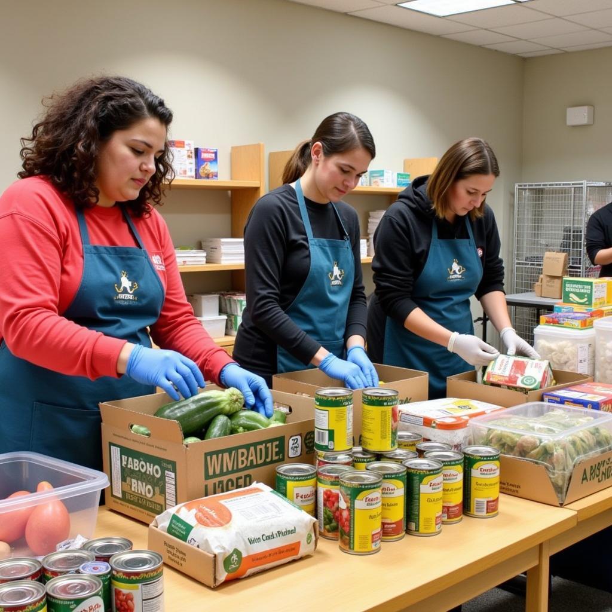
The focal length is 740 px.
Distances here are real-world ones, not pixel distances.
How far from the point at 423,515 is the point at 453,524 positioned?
0.37 ft

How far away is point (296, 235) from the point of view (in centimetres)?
236

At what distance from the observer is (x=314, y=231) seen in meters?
2.43

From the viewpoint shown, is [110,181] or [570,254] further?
[570,254]

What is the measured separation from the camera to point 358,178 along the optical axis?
2.39m

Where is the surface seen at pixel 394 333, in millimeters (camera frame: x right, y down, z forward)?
(321, 98, 2678)

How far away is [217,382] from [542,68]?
20.6 ft

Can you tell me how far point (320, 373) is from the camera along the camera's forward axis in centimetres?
215

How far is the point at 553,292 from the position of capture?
594 centimetres

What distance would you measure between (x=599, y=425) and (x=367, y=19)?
15.1 feet

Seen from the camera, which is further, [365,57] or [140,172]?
[365,57]

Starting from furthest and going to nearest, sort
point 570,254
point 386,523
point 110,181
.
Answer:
1. point 570,254
2. point 110,181
3. point 386,523

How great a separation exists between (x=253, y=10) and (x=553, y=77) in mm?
3449

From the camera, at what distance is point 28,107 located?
400cm

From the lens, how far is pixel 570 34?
6141 millimetres

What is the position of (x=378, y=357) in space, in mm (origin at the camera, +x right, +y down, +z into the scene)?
(276, 196, 2842)

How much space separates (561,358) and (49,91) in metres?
3.09

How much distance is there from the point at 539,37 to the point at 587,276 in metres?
2.06

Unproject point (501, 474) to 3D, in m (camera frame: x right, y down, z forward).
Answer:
(0.46, 0.39, 1.73)

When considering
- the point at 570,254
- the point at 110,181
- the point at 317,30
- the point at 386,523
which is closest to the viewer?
the point at 386,523

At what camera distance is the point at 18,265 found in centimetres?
156

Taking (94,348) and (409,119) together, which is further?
(409,119)

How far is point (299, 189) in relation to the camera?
2422 mm
